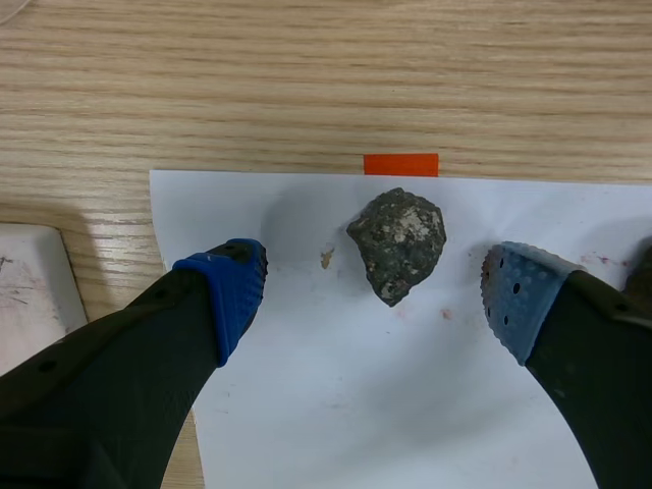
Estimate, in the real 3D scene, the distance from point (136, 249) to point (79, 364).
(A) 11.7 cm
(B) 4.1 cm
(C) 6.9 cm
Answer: C
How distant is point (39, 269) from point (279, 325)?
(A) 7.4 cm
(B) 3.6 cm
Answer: A
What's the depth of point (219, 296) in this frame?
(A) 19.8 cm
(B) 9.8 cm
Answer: B
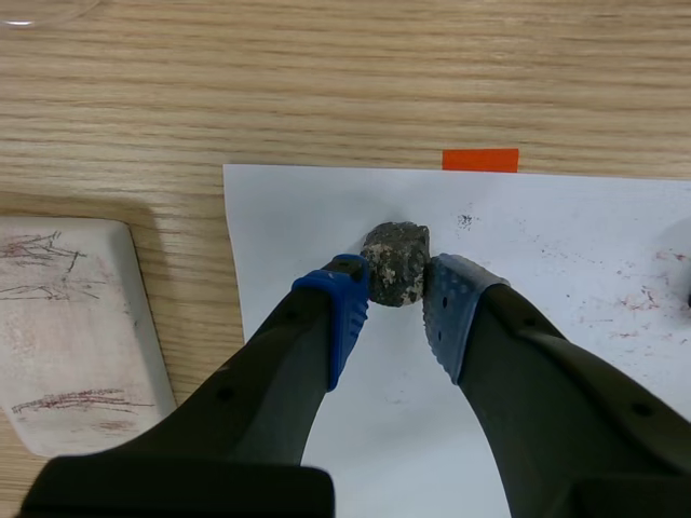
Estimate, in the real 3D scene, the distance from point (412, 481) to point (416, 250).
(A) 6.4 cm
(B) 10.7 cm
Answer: B
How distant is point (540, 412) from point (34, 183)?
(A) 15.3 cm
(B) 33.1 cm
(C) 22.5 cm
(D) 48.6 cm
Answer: A
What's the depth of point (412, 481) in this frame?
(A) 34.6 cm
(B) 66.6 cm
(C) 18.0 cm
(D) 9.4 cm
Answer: C
